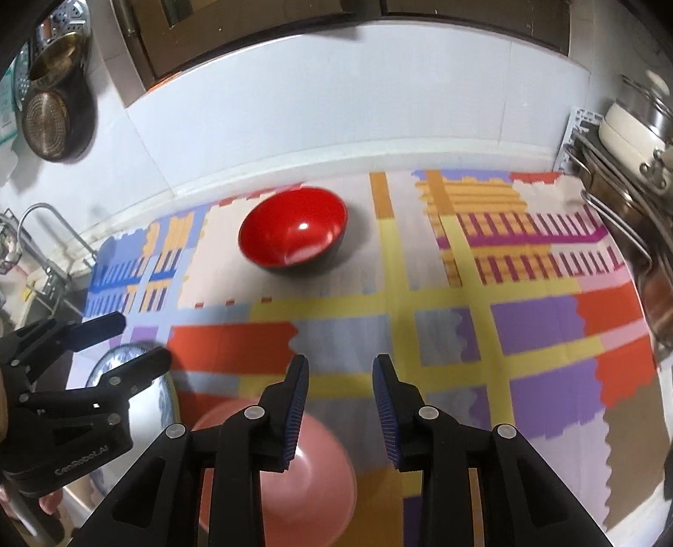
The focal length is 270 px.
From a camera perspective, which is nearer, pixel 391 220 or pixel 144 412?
pixel 144 412

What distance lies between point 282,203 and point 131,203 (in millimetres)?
380

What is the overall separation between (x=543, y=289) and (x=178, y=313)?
471 mm

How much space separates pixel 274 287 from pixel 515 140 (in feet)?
1.50

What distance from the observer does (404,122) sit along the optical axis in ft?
1.15

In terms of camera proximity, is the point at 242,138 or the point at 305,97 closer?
the point at 305,97

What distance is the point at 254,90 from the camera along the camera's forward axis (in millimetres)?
299

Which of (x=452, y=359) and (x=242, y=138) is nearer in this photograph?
(x=452, y=359)

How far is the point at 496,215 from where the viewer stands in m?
0.33

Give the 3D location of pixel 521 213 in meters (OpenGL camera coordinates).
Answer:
(0.275, 0.094, -0.327)

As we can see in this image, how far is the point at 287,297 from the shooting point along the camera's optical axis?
0.30 metres

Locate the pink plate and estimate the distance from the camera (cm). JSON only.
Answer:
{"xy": [293, 482], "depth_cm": 17.6}

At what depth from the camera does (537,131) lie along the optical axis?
12.68 inches

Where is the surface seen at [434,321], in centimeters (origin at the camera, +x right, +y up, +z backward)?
(10.0, -4.8, -25.9)

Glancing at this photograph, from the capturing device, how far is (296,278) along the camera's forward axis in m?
0.32

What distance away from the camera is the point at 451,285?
280 mm

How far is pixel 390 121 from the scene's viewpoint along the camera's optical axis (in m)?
0.35

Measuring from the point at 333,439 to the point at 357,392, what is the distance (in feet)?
0.26
